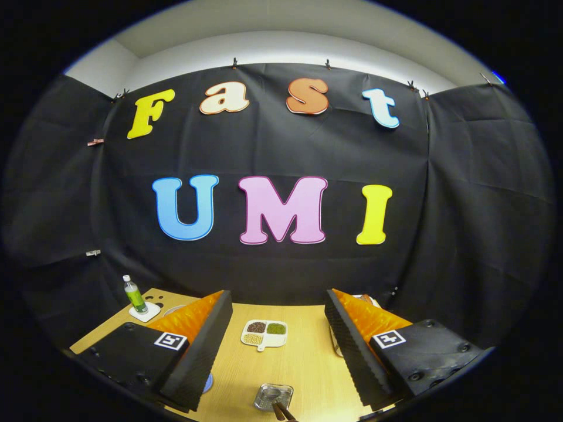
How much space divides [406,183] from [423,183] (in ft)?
0.449

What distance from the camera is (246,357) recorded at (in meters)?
0.419

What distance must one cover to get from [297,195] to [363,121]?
53.5 cm

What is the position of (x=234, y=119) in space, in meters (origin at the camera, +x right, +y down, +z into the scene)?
(-0.205, -0.463, 0.737)

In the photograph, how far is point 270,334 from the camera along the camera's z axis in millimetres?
537

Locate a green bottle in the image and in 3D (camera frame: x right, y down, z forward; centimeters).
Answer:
(134, 294), at (-60.8, 38.6, 54.3)

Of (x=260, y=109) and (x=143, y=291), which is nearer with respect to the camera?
(x=260, y=109)

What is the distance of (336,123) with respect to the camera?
2.485ft

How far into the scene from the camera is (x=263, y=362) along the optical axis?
0.398m

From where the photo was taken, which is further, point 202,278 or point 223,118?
point 202,278

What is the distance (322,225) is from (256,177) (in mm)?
356

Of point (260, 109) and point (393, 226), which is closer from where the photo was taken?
point (260, 109)

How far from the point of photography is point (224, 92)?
2.408ft

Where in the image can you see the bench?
[305, 363]

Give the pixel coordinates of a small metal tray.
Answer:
(272, 397)

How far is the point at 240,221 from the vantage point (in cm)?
78.4

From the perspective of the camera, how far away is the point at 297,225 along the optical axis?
784mm

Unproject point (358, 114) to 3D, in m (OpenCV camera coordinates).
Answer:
(0.366, -0.533, 0.758)

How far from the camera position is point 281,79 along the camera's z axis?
0.727m

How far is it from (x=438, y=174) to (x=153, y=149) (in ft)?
4.822
